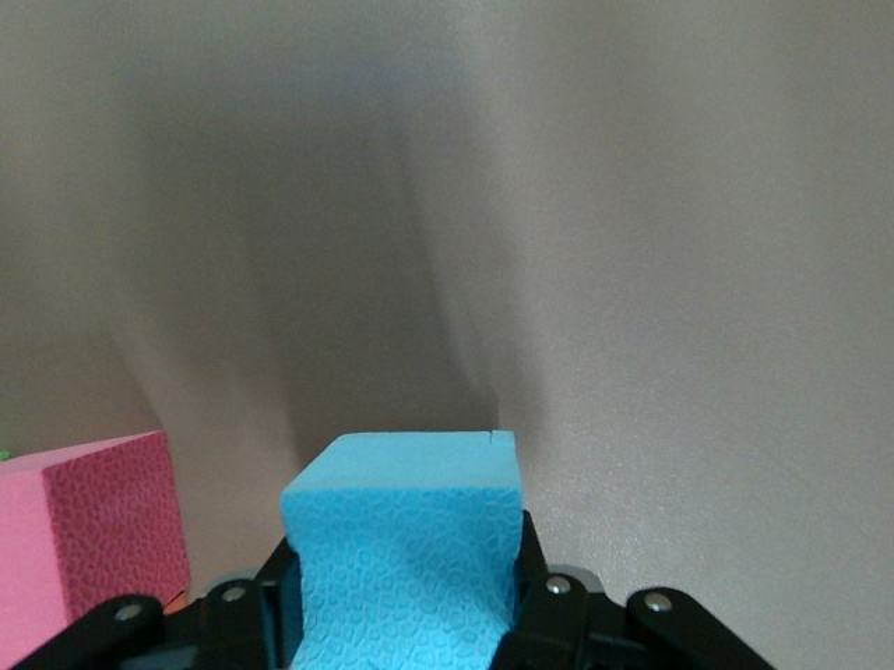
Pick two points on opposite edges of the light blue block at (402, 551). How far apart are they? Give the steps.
True size ≈ 5.3 cm
Edges: (300, 552), (518, 550)
Size in the image = √((518 − 300)² + (552 − 550)²) = 218 px
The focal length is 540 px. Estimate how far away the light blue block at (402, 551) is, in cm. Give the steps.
Distance = focal length × true size / size in the image = 540 × 5.3 / 218 = 13.1 cm
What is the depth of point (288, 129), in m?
0.20
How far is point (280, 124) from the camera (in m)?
0.20
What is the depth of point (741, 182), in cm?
19.1
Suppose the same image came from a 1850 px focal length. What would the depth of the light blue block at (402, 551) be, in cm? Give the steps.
Distance = focal length × true size / size in the image = 1850 × 5.3 / 218 = 45.0 cm
